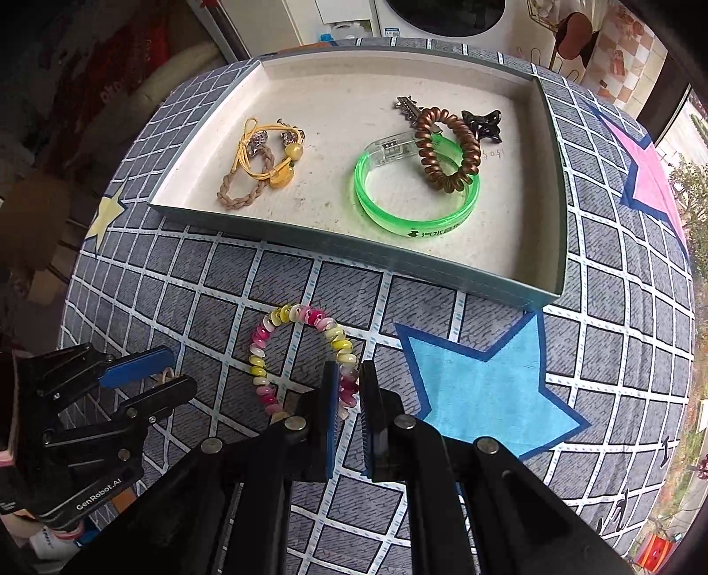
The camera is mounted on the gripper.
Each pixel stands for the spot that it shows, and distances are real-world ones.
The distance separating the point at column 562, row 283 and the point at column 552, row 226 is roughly 4 centimetres.
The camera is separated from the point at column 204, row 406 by 16 centimetres.
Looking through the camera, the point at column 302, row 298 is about 16 centimetres away.
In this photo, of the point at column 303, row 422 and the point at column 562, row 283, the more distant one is the point at column 562, row 283.
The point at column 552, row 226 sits 12 centimetres from the camera.
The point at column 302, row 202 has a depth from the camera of 17 centimetres.
